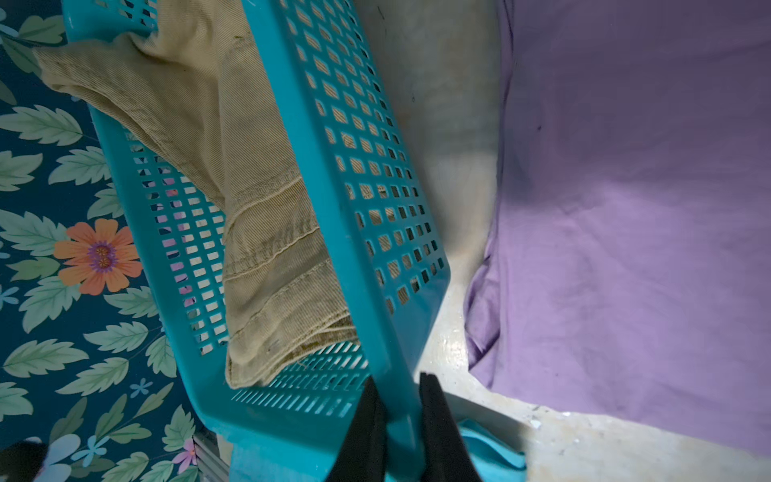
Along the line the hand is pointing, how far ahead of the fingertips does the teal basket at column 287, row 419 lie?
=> 2.8cm more.
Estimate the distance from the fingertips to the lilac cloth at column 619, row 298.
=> It measures 11.8cm.
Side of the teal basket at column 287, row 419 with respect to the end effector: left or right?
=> Left.
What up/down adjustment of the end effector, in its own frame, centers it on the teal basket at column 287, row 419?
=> Roughly 6.0cm down.
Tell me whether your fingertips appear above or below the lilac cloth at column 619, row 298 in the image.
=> In the image, the fingertips are below the lilac cloth at column 619, row 298.
